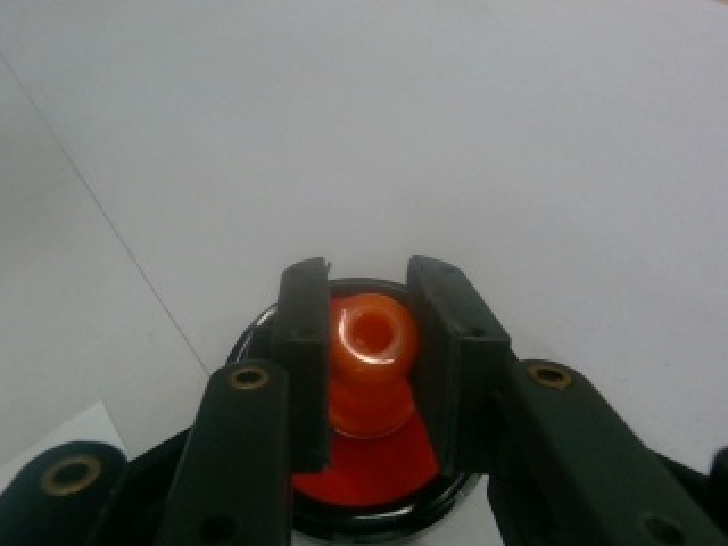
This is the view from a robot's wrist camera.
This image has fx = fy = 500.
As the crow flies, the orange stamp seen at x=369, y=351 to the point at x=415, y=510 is 36 mm.
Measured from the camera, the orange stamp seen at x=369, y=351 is 94 mm away.
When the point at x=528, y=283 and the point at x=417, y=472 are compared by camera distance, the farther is the point at x=528, y=283.
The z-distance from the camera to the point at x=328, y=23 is 261 mm.
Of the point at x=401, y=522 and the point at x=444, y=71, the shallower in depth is the point at x=401, y=522.
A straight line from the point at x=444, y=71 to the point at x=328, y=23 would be 76 mm long.
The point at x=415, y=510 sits 102 mm from the camera.
